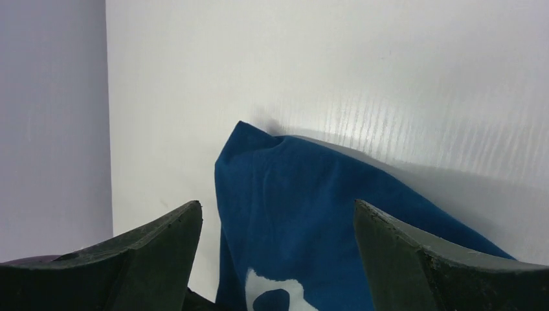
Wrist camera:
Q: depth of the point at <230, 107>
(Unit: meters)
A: The depth is 0.305m.
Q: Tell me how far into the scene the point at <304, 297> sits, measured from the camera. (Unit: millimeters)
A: Its depth is about 243mm.
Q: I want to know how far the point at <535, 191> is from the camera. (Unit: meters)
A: It's 0.149m away.
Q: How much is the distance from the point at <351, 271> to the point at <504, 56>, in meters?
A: Somewhere around 0.165m.
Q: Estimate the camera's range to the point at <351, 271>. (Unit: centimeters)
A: The camera is 20.7cm from the point at <351, 271>.
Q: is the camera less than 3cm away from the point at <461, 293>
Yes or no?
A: no
